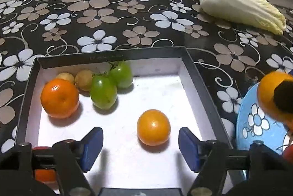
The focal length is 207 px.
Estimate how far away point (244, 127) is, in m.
0.19
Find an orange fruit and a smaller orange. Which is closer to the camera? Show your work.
Orange fruit: pixel (44, 174), depth ~ 13.9 cm
Smaller orange: pixel (153, 128), depth ~ 16.6 cm
Depths: 13.9 < 16.6
Answer: orange fruit
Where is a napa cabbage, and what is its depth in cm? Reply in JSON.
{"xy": [241, 4], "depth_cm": 33.3}
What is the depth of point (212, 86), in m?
0.26
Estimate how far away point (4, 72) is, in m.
0.24
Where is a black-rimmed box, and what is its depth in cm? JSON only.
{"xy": [27, 89], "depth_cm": 17.9}
